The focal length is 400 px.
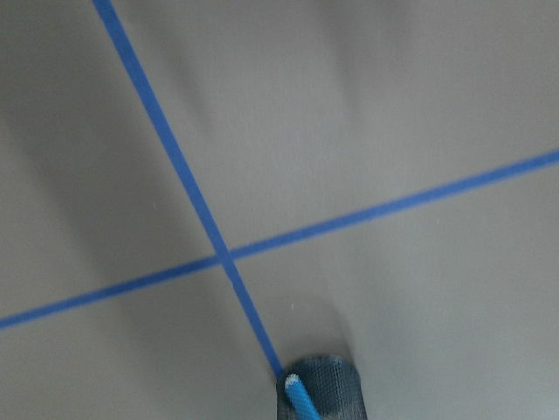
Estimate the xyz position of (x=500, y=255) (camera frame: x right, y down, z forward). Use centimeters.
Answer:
(17.6, 3.7, 32.1)

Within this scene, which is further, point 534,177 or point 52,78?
point 534,177

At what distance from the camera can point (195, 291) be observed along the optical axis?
1.066 feet

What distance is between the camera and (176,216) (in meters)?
0.305

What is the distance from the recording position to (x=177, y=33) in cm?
26.5

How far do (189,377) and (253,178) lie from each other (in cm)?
18.6

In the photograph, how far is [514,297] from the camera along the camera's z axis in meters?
0.333

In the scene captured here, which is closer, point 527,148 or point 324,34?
point 324,34

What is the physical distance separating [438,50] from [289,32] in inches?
3.98

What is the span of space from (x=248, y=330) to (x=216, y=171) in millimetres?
137

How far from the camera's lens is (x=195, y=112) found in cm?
28.2

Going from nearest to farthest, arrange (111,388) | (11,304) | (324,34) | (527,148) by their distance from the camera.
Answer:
(324,34) < (527,148) < (11,304) < (111,388)

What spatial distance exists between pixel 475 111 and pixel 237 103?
16.9cm

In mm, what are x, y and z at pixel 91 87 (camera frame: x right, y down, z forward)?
(-128, -83, 274)

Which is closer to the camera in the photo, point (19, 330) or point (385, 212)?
point (385, 212)

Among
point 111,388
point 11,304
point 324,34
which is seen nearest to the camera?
point 324,34

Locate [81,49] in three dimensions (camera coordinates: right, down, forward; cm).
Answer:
(-13.1, -10.5, 26.7)

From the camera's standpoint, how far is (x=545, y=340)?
1.139 feet

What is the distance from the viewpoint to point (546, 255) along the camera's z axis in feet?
1.056

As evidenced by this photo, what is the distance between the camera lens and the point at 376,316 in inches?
13.21

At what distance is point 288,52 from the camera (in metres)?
0.271

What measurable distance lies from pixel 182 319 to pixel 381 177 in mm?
196

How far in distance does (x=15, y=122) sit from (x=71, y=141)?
0.129ft
